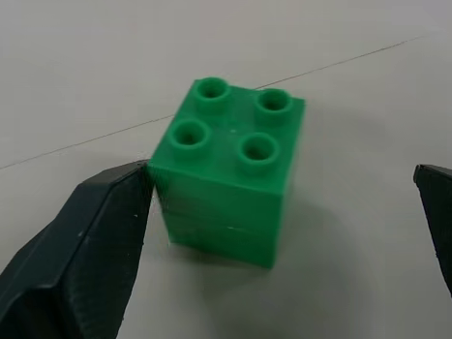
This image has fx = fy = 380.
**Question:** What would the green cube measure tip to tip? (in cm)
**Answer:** 5 centimetres

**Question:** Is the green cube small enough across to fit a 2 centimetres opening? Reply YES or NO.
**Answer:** NO

